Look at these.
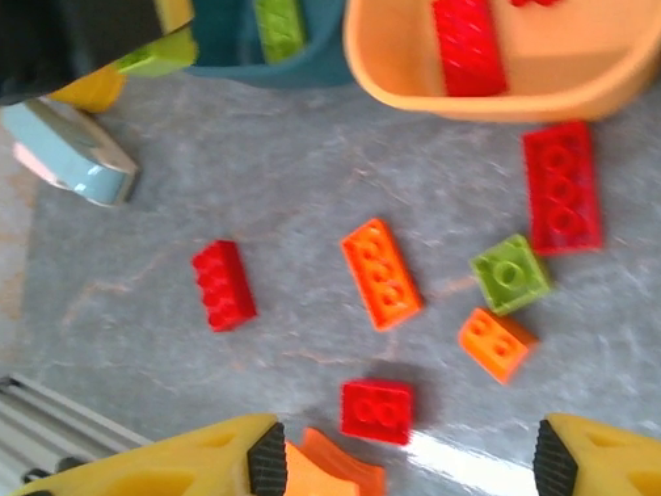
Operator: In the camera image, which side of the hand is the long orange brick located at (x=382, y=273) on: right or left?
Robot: Left.
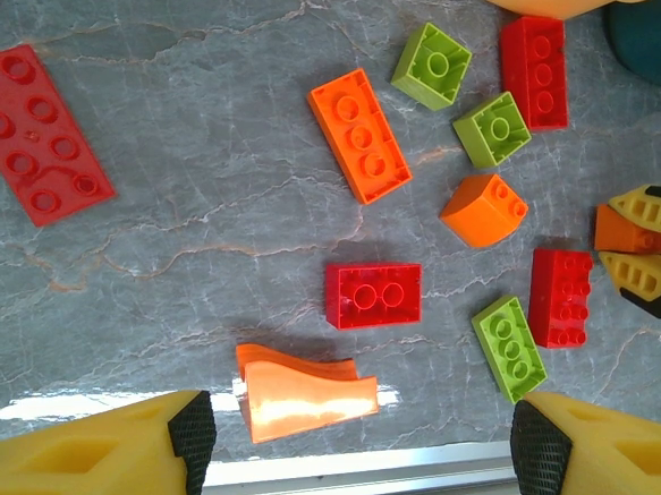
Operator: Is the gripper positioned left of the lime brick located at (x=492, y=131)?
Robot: Yes.
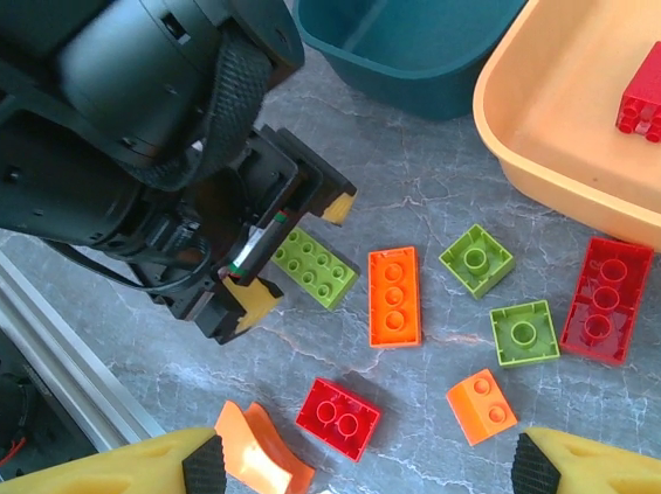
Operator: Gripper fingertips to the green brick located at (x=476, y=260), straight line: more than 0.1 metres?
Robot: Yes.
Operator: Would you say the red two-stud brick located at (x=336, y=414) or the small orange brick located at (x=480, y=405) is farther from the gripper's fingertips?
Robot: The red two-stud brick.
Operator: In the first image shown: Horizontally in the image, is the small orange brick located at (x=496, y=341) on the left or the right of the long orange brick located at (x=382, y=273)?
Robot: Right.
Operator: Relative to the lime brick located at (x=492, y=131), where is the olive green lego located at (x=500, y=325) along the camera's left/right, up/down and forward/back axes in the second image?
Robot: Right: 0.011 metres; down: 0.119 metres; forward: 0.019 metres.
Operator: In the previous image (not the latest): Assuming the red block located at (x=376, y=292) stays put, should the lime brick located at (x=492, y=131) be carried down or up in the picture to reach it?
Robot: Down.
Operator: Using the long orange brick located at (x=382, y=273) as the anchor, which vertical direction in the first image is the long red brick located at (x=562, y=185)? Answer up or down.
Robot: Up.
